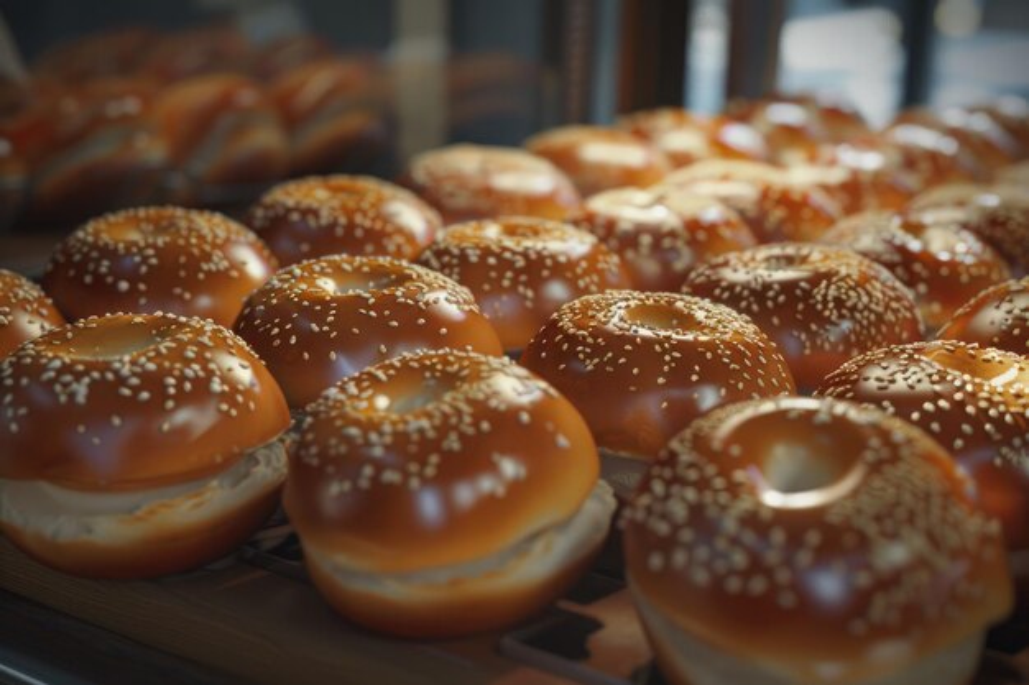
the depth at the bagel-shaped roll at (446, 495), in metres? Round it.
0.59 metres
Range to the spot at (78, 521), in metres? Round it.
0.65 metres
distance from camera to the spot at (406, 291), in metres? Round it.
0.77 metres
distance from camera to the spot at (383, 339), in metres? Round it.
0.75 metres
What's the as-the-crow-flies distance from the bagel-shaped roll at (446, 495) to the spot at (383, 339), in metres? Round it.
0.16 metres
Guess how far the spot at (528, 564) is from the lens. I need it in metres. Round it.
0.61 metres
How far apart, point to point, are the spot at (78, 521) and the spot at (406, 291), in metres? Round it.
0.18 metres
